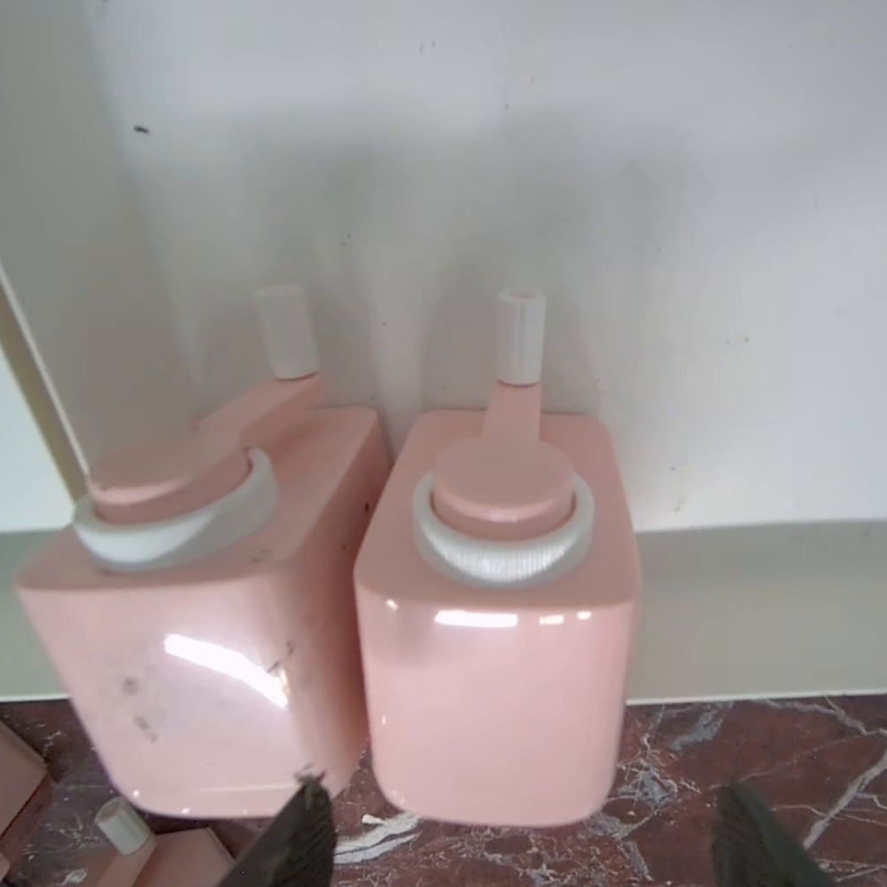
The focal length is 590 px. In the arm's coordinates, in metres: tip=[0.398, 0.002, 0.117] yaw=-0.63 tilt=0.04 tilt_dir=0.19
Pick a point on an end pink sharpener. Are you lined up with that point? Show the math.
End pink sharpener: at (188, 601)
Where the gripper would land: (521, 712)
Offset right in the image ≈ -0.058 m
Offset up in the image ≈ 0.024 m
Image right, in the arm's axes = (cos(yaw), sin(yaw)) = (cos(-0.63), sin(-0.63)) = (0.808, -0.589)
Image up, in the arm's axes = (-sin(yaw), cos(yaw)) = (0.589, 0.808)
Move = offset right × image right + offset up × image up = -0.058 × (0.808, -0.589) + 0.024 × (0.589, 0.808) = (-0.033, 0.054) m
New position = tip + move = (0.398, 0.002) + (-0.033, 0.054) = (0.365, 0.056) m
Length of the move = √((-0.033)² + 0.054²) = 0.063 m
Lined up (within 0.02 m)? 0.063 ≥ 0.02, so no
